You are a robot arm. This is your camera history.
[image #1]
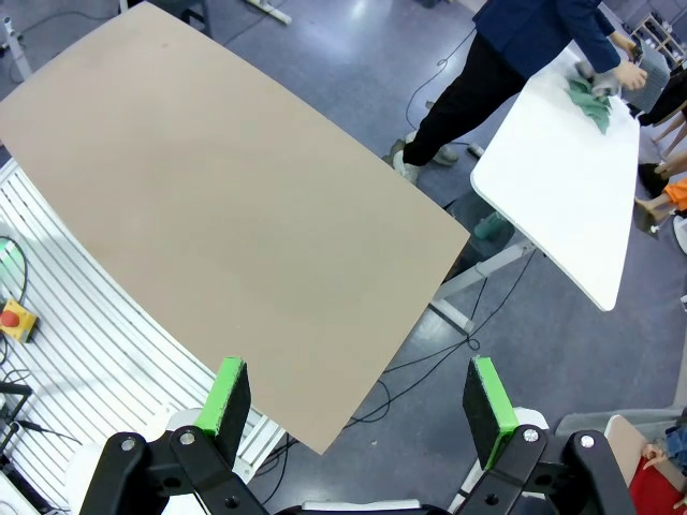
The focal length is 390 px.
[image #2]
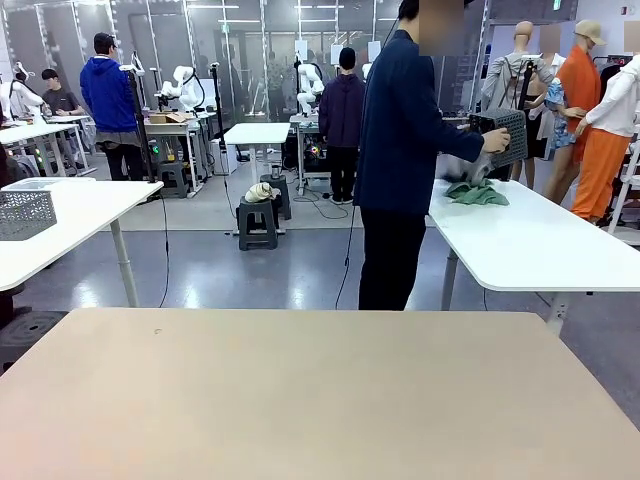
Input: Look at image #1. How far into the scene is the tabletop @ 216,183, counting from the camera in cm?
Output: 77.2
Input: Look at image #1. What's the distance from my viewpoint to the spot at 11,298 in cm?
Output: 64.7
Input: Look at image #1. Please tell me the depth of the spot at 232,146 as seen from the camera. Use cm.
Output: 80.7
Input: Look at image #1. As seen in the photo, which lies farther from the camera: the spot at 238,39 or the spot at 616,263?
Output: spot at 238,39
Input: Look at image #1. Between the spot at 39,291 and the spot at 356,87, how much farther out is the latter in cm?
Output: 140.2
